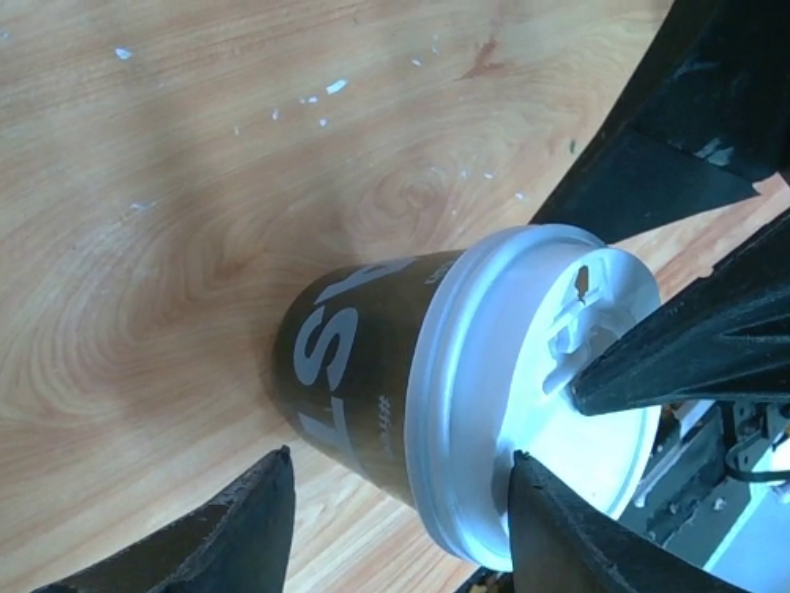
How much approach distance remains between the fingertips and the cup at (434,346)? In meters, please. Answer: The cup at (434,346): 0.015 meters.
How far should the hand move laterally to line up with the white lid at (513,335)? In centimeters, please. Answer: Roughly 2.3 centimeters to the right for the white lid at (513,335).
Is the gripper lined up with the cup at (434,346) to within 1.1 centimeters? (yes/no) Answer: no
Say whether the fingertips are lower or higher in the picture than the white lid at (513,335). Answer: The fingertips are lower in the picture.
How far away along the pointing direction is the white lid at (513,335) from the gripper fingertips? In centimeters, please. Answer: About 1.6 centimeters.
